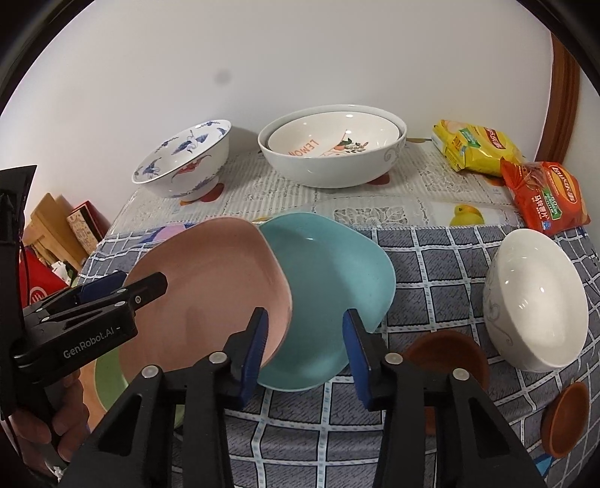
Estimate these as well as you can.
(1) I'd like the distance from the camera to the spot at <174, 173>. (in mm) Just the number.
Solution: 247
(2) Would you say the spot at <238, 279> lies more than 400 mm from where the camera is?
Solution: No.
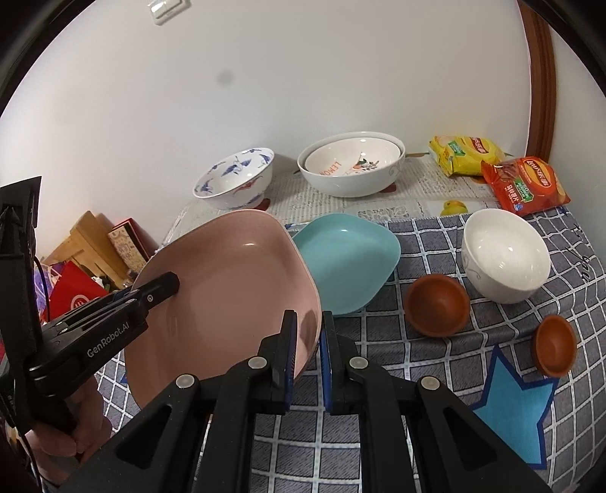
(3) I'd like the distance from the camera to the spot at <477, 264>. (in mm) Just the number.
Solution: 185
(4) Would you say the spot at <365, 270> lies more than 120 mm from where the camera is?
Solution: Yes.
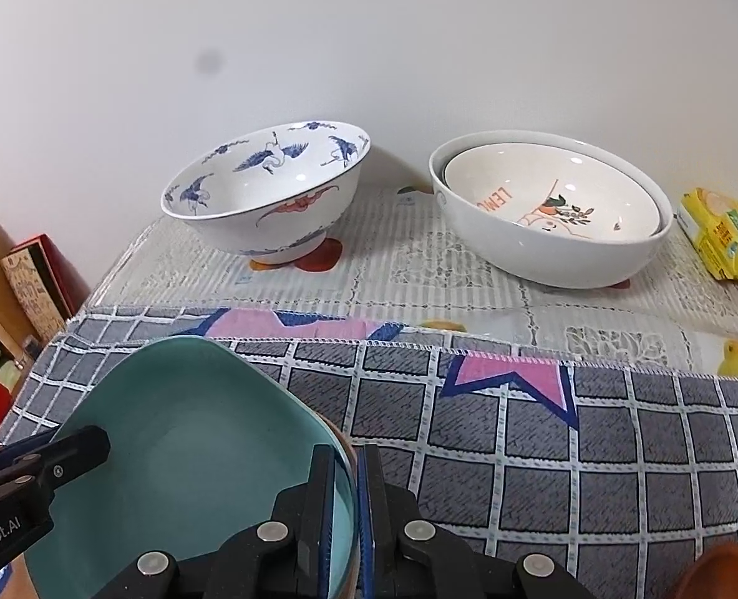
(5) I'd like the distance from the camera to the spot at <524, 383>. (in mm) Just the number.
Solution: 203
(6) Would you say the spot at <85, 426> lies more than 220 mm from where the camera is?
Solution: No.
